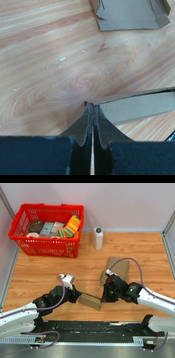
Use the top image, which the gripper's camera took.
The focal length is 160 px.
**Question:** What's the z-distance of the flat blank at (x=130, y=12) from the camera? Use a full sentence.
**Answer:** Seen from the camera, the flat blank at (x=130, y=12) lies at a depth of 12.1 inches.

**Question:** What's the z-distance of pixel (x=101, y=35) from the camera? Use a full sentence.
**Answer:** Seen from the camera, pixel (x=101, y=35) lies at a depth of 10.9 inches.

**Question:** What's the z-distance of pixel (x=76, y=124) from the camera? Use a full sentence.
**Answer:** Seen from the camera, pixel (x=76, y=124) lies at a depth of 3.8 inches.

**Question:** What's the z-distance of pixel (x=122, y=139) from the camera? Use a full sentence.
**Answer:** Seen from the camera, pixel (x=122, y=139) lies at a depth of 3.0 inches.

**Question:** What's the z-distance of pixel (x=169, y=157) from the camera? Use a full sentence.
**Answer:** Seen from the camera, pixel (x=169, y=157) lies at a depth of 1.2 inches.

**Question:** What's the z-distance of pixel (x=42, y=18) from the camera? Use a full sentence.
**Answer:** Seen from the camera, pixel (x=42, y=18) lies at a depth of 9.6 inches.

